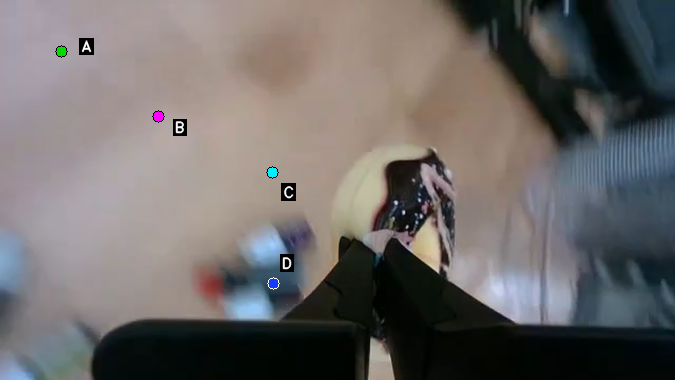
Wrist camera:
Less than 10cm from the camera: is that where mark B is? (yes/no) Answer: no
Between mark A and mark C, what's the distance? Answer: Best guess: 14.4cm.
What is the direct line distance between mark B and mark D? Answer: Approximately 13.4cm.
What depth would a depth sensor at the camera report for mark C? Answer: I'd estimate 25.3cm.
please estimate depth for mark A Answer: Somewhere near 19.9cm.
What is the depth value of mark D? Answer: Around 23.4cm.
